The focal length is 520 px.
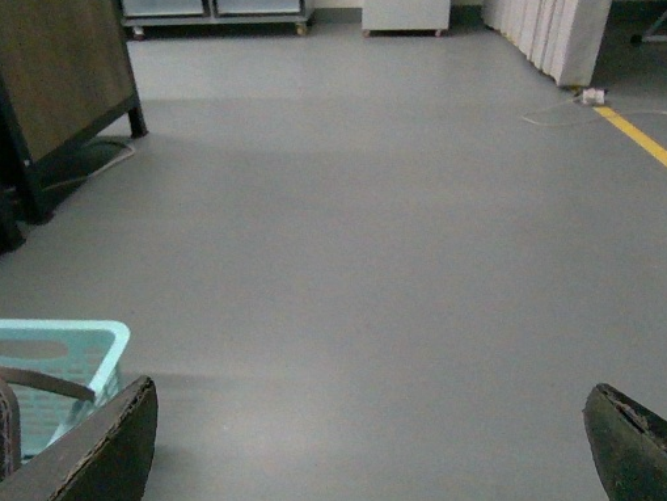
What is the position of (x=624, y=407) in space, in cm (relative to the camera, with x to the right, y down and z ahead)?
(5.0, 2.7, 8.8)

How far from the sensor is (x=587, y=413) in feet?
0.324

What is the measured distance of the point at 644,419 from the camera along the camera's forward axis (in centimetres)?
8.4

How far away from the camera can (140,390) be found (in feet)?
0.293

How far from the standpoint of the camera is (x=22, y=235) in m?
1.273

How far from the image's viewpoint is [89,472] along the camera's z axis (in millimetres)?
72

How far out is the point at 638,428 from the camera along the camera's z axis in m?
0.083

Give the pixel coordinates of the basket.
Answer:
[28,346]

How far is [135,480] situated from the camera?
8.6cm

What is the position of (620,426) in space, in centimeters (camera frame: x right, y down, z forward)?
(4.9, 3.0, 8.7)

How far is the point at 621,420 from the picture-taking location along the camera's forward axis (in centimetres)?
8.7
